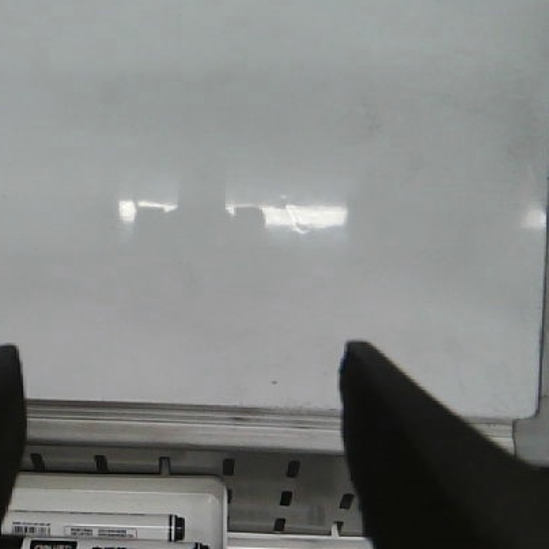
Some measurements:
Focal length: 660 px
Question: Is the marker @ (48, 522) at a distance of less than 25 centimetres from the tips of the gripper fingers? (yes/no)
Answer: no

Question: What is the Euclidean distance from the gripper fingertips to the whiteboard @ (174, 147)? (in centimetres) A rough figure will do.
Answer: 18

